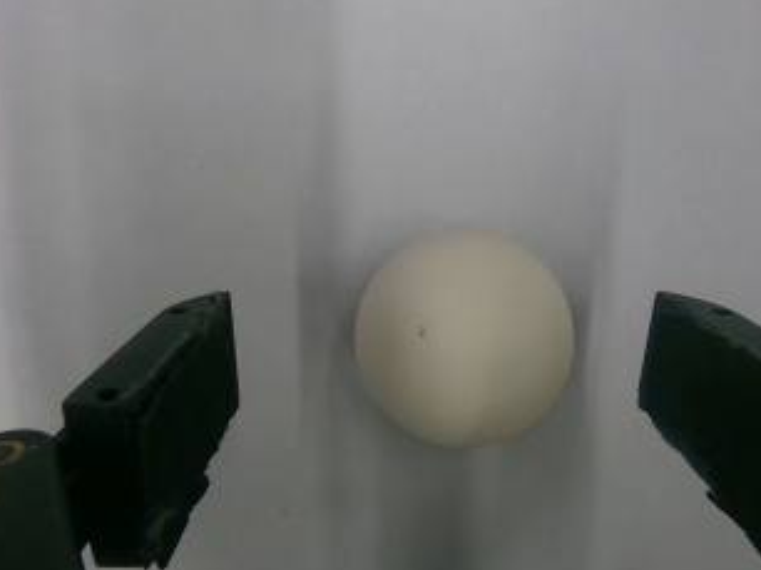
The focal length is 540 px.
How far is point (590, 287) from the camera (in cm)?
12.2
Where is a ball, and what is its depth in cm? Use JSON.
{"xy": [463, 337], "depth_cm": 8.5}
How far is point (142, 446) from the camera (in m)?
0.062
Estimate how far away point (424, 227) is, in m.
0.121
